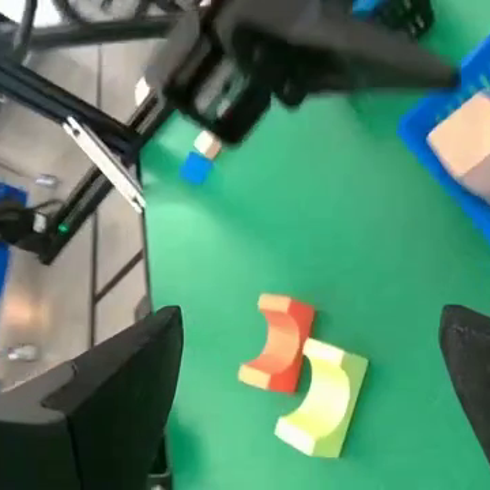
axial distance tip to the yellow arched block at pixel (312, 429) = 100 millimeters
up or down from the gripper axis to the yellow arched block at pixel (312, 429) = Down
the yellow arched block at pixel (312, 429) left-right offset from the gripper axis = Right: 14 millimeters
